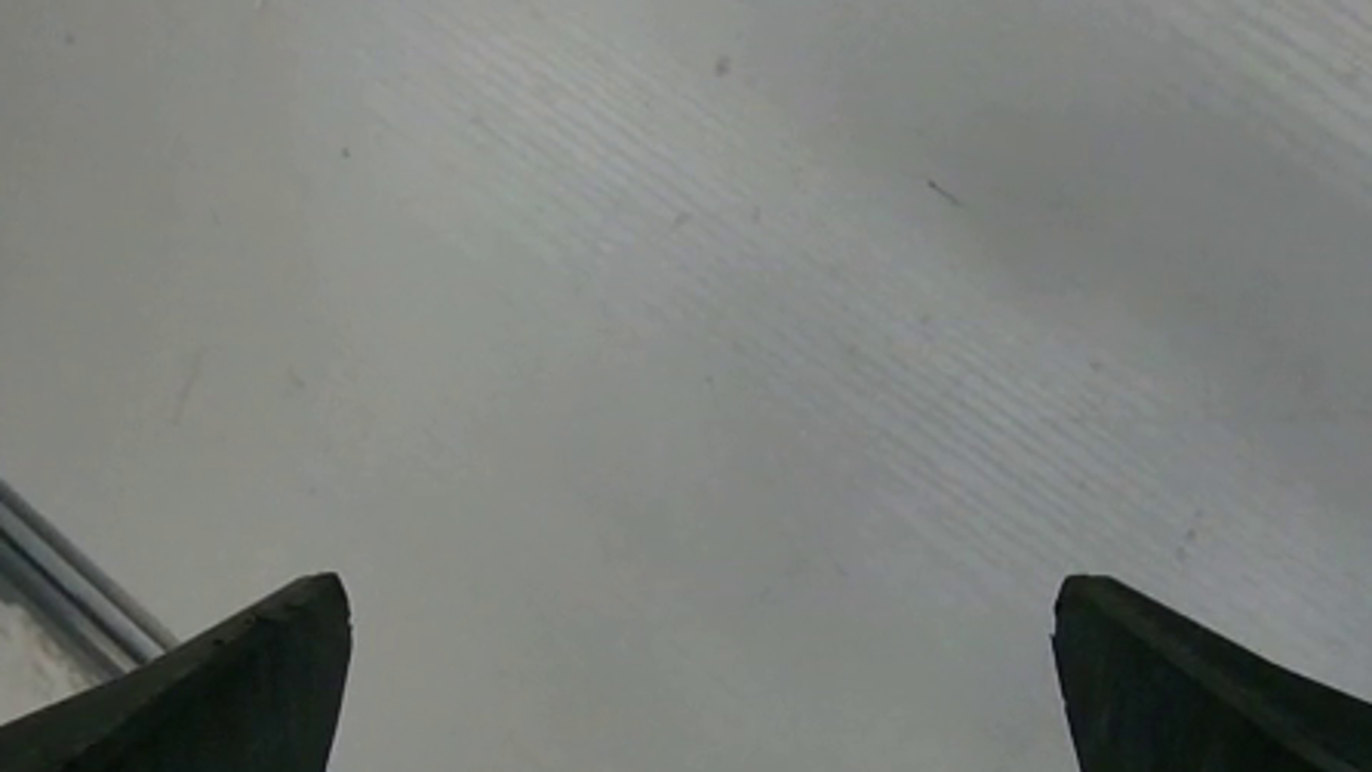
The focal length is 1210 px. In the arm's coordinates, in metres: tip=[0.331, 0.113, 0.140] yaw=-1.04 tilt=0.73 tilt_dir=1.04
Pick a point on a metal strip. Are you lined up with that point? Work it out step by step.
Metal strip: at (50, 588)
Going straight down, the gripper lands at: (954, 392)
Gap right in the picture ≈ -0.323 m
Gap up in the picture ≈ -0.093 m
Picture right, in the arm's axes = (cos(yaw), sin(yaw)) = (cos(-1.04), sin(-1.04)) = (0.506, -0.862)
Picture up, in the arm's axes = (-sin(yaw), cos(yaw)) = (0.862, 0.506)
Move = gap right * picture right + gap up * picture up = -0.323 * (0.506, -0.862) + (-0.093) * (0.862, 0.506) = (-0.244, 0.231) m
Goal = tip + move = (0.331, 0.113) + (-0.244, 0.231) = (0.087, 0.344) m
Distance to move = sqrt((-0.244)^2 + 0.231^2) = 0.336 m
Lined up (within 0.02 m)? 0.336 >= 0.02, so no
